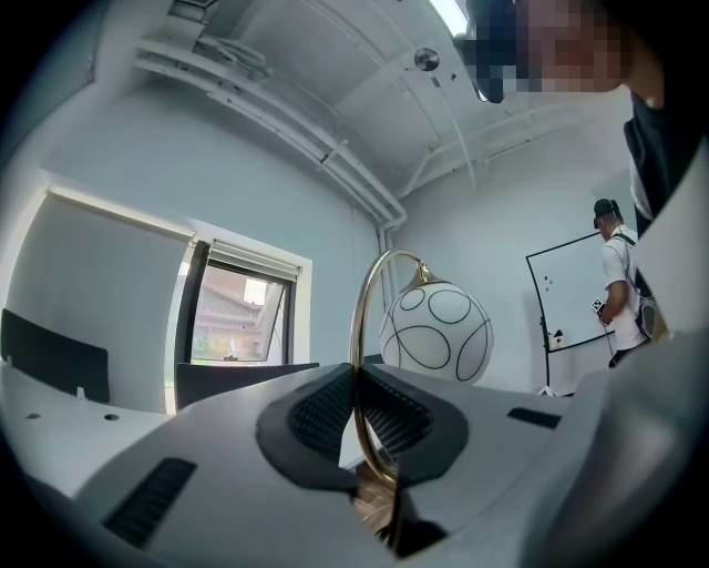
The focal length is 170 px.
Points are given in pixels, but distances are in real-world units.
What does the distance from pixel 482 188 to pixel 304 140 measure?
2.14 metres

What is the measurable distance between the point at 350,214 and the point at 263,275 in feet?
3.85

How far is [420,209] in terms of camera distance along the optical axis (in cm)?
220.8

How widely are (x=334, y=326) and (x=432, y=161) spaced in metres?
2.46

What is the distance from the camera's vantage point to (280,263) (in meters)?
1.23

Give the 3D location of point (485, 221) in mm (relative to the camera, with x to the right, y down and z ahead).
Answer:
(1546, -734, 1622)

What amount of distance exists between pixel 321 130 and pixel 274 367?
5.809 feet

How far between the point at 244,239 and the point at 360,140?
71.88 inches

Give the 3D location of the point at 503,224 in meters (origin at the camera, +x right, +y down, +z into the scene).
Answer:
(1.686, -0.667, 1.478)

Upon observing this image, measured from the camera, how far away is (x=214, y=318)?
35.29 inches

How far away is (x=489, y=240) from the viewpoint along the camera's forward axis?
5.180 ft

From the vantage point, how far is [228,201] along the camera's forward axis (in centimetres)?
85.7

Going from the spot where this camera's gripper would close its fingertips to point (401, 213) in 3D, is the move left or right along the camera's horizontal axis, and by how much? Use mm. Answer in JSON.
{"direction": "right", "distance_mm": 592}

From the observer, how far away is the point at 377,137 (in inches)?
64.91

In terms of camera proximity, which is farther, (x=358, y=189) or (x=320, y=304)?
(x=358, y=189)

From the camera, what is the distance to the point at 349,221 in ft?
5.85

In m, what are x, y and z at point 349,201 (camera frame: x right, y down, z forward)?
(-0.069, -0.984, 1.889)

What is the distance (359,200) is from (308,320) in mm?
1452

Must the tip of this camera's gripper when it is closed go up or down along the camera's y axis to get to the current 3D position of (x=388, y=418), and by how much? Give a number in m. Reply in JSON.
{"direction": "down", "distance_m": 0.020}

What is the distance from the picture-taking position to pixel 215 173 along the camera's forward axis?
80.0cm

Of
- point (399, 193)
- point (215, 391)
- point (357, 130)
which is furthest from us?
point (399, 193)

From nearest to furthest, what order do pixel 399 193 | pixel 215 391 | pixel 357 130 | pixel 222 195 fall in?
pixel 215 391, pixel 222 195, pixel 357 130, pixel 399 193

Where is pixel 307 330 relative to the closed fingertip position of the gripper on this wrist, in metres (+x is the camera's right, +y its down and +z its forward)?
(-0.346, 0.278, 1.023)

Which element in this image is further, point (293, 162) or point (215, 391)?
point (293, 162)

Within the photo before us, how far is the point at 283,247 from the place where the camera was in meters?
1.10

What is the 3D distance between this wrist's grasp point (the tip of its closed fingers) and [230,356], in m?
1.24
